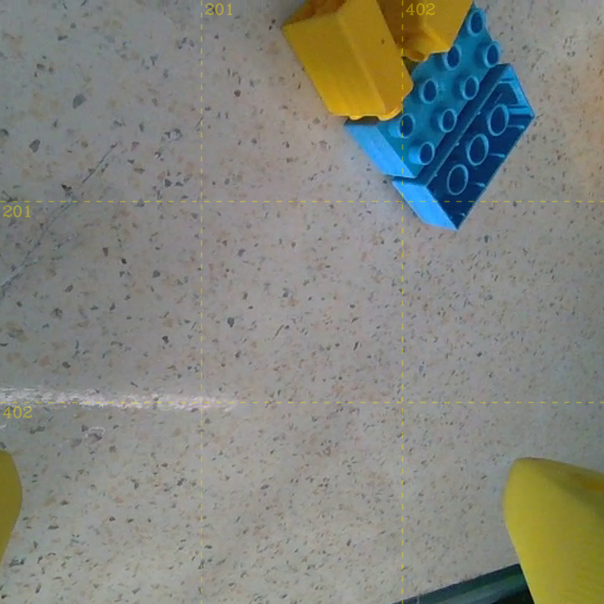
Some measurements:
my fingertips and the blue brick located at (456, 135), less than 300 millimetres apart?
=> yes
